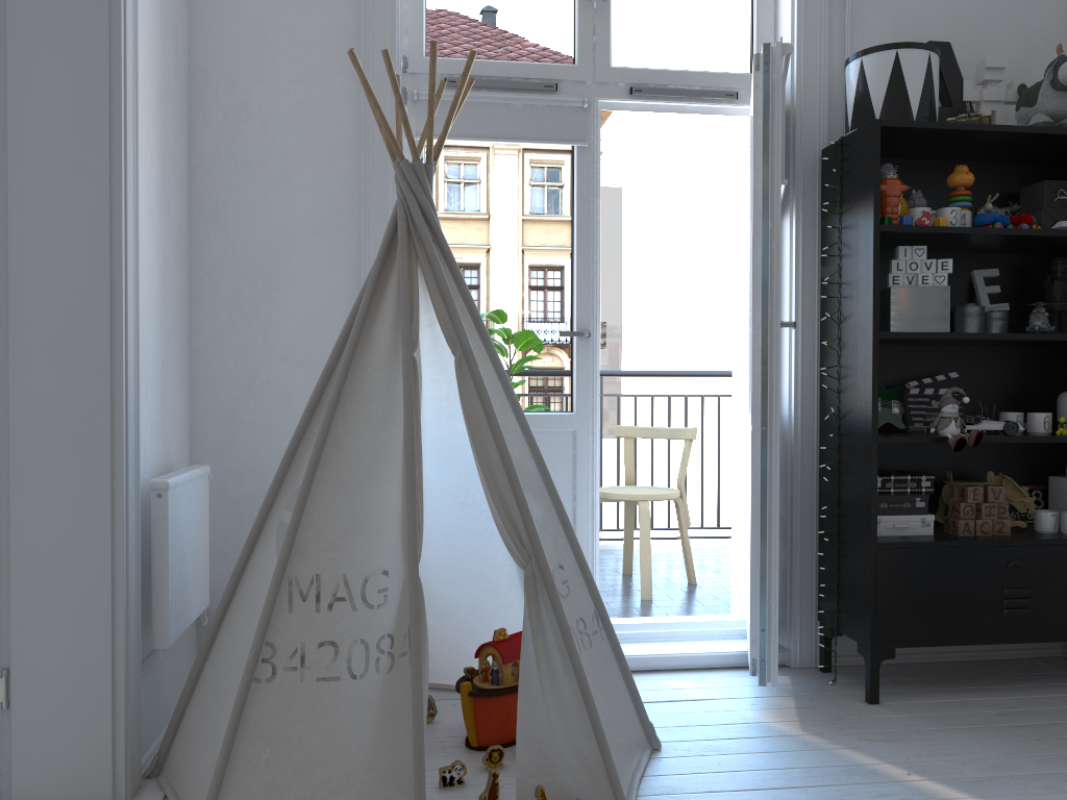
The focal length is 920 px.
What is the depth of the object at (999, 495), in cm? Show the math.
Opposite edges: (939, 499), (1035, 505)
Real size ≈ 30.6 cm
Size in pixels = √((1035 − 939)² + (505 − 499)²) = 96 px
Depth = focal length × real size ÷ size in pixels = 920 × 30.6 ÷ 96 = 293.2 cm
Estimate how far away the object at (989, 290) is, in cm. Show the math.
Opposite edges: (983, 268), (995, 311)
Real size ≈ 14.4 cm
Size in pixels = √((995 − 983)² + (311 − 268)²) = 45 px
Depth = focal length × real size ÷ size in pixels = 920 × 14.4 ÷ 45 = 294.4 cm
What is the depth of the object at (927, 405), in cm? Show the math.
Opposite edges: (949, 372), (911, 432)
Real size ≈ 22.5 cm
Size in pixels = √((949 − 911)² + (432 − 372)²) = 71 px
Depth = focal length × real size ÷ size in pixels = 920 × 22.5 ÷ 71 = 291.5 cm
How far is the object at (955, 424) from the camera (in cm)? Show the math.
Opposite edges: (948, 388), (973, 447)
Real size ≈ 18.5 cm
Size in pixels = √((973 − 948)² + (447 − 388)²) = 64 px
Depth = focal length × real size ÷ size in pixels = 920 × 18.5 ÷ 64 = 265.9 cm
